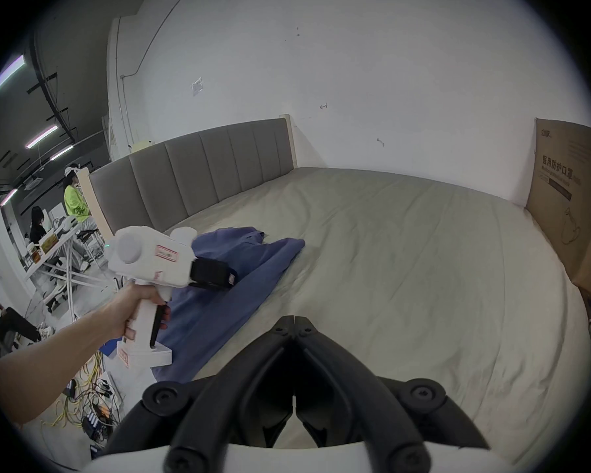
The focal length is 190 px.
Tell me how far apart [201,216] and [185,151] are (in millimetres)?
295

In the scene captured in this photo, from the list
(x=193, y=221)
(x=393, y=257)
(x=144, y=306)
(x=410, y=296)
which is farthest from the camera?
(x=193, y=221)

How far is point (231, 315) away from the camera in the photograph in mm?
282

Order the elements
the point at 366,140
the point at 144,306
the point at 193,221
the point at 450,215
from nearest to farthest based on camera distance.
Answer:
the point at 144,306 → the point at 450,215 → the point at 193,221 → the point at 366,140

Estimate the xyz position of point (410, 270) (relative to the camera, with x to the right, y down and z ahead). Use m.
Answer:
(0.227, 0.065, 0.320)

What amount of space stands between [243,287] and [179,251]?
13.0cm

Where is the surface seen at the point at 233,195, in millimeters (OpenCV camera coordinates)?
(-317, -213, 915)

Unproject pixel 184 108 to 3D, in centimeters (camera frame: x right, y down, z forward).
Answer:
(-137.4, -161.2, 172.0)

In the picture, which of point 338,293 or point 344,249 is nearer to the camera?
point 338,293

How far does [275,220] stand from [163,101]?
3.18m

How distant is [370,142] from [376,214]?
64.0 cm

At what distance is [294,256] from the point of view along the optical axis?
1.312 ft

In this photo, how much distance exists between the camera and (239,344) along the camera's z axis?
242mm

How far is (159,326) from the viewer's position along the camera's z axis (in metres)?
0.20

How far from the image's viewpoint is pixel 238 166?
2.931 feet

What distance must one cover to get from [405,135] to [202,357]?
1160 millimetres

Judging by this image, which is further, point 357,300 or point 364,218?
point 364,218

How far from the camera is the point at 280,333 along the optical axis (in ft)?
0.28

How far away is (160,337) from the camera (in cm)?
24.6

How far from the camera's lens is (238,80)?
1.15 meters

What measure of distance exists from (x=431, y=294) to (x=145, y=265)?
437mm

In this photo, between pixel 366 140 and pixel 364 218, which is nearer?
pixel 364 218

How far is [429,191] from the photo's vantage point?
64.5cm
